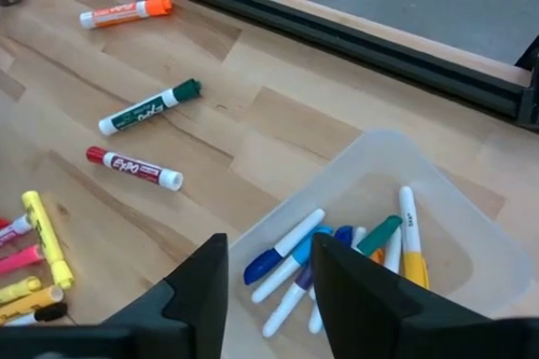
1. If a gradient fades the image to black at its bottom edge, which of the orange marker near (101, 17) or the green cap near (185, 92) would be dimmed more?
The green cap
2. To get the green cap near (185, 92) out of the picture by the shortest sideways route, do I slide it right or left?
Left
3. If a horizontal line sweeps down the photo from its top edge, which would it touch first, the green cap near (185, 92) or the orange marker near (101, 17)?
The orange marker
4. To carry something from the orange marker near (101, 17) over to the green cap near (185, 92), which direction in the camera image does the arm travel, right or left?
Right
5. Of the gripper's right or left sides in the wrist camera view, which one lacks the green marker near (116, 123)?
Right
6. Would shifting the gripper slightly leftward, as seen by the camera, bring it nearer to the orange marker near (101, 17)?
Yes
